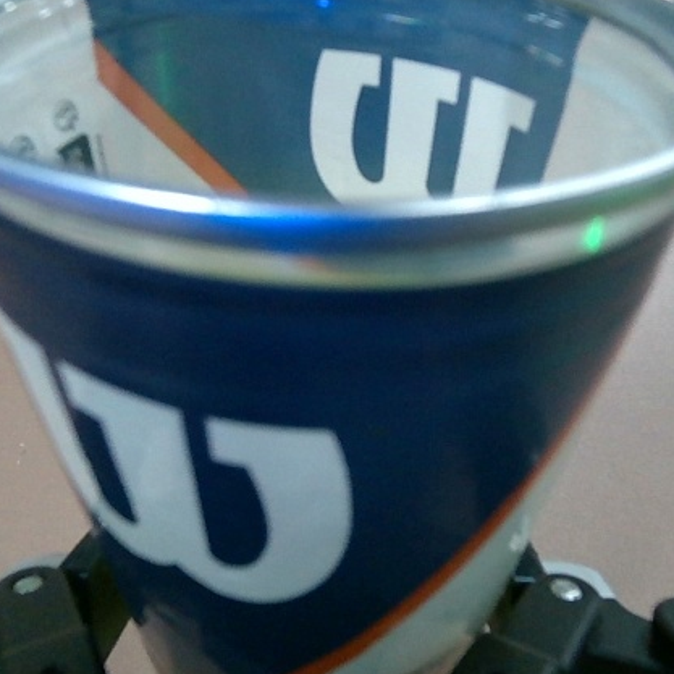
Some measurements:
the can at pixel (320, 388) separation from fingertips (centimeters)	11
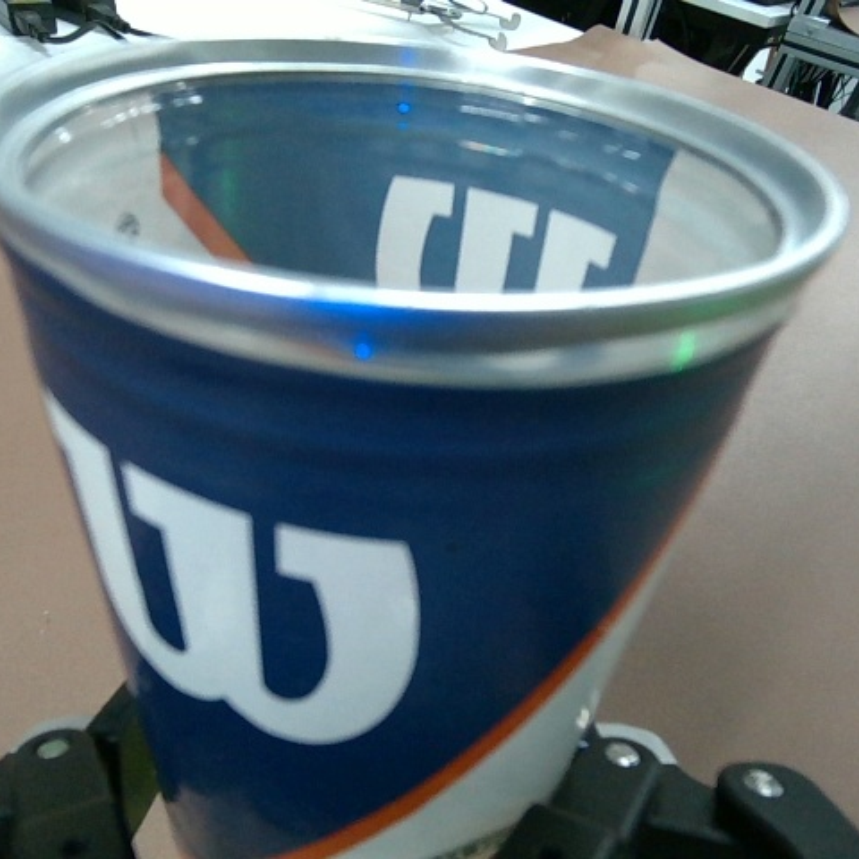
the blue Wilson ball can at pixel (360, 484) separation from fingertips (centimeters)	11
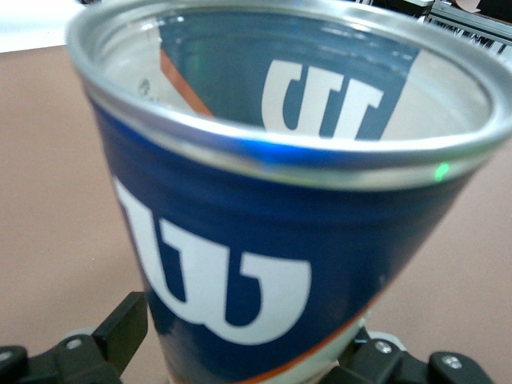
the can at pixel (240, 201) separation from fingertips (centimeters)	11
